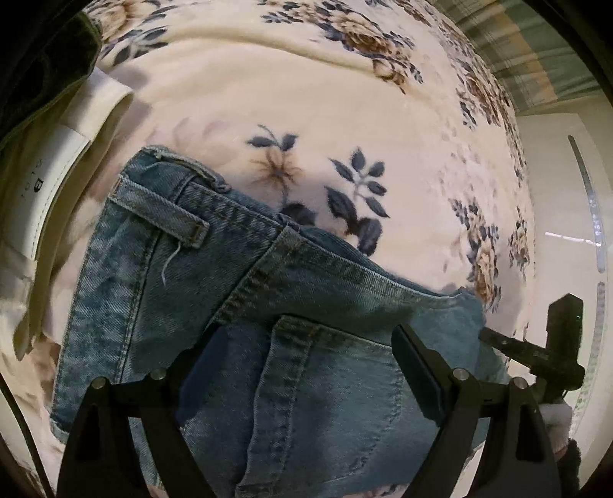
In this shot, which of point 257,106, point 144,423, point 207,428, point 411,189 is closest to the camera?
point 144,423

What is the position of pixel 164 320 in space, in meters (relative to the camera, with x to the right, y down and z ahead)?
(-0.071, 0.029, 0.099)

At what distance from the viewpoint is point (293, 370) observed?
136mm

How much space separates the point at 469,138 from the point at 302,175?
0.326 metres

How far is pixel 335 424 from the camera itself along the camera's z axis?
0.145 metres

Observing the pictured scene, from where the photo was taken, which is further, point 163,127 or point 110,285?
point 163,127

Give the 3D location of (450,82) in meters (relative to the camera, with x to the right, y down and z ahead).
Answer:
(0.258, -0.322, 0.273)

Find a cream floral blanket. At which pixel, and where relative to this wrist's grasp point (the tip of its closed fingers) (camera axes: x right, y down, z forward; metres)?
(307,115), offset (0.000, -0.149, 0.029)

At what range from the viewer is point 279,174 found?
0.487 feet

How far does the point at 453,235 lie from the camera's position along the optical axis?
241 mm

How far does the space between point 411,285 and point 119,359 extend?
0.743 feet

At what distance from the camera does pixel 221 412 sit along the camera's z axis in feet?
0.362

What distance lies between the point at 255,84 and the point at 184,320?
170mm

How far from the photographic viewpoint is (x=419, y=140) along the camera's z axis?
222 mm

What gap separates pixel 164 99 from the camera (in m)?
0.108

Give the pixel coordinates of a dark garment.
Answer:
[42,50]

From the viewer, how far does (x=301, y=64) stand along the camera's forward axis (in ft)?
0.517

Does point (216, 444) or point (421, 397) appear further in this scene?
point (216, 444)

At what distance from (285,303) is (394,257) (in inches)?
4.36

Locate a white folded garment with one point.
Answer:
[46, 199]
